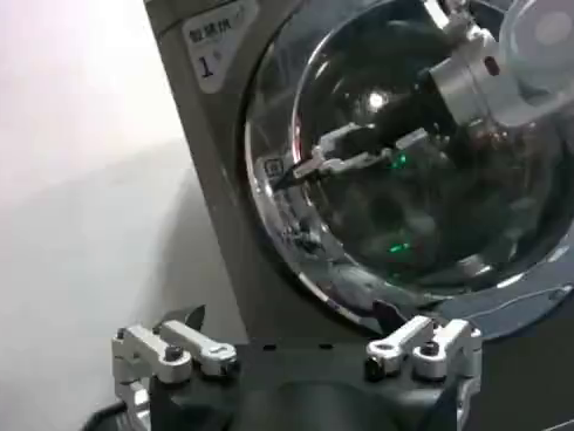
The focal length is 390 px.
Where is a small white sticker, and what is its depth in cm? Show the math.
Location: (216, 31)
Edge pixels: (183, 23), (237, 50)
Span in pixels = √((237 − 183)² + (50 − 23)²) = 60 px
Actual span ≈ 9.8 cm
Distance = focal length × actual span ÷ span in pixels = 390 × 9.8 ÷ 60 = 63.7 cm
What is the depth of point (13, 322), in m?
1.36
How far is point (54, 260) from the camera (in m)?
1.41
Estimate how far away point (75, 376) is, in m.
1.33
